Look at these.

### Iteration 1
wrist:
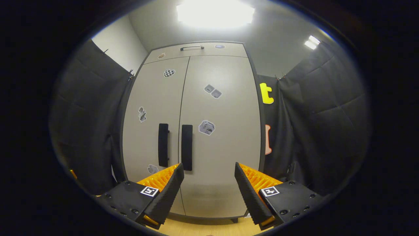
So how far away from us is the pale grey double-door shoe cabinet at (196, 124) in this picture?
about 28.7 centimeters

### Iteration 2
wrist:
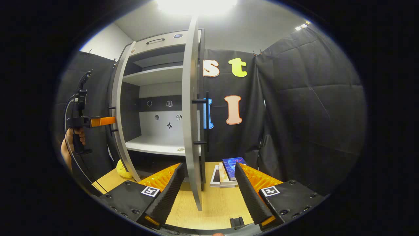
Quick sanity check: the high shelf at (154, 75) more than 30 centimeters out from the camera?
yes
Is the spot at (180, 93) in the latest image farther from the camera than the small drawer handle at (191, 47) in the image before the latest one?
yes
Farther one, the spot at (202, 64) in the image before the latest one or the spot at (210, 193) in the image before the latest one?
the spot at (202, 64) in the image before the latest one
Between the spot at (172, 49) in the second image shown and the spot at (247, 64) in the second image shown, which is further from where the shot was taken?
the spot at (247, 64) in the second image shown
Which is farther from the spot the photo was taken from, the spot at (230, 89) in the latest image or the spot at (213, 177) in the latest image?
the spot at (230, 89) in the latest image
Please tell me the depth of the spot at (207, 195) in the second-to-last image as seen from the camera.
about 23.9 centimeters
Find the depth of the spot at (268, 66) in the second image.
about 68.5 centimeters
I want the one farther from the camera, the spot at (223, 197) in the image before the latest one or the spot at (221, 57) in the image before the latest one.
the spot at (221, 57) in the image before the latest one
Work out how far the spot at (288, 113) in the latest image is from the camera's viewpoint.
about 56.5 centimeters
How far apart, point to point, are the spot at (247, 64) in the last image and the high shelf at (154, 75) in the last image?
about 89.6 centimeters
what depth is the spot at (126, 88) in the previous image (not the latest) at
about 101.2 centimeters
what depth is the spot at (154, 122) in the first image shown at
about 29.8 centimeters
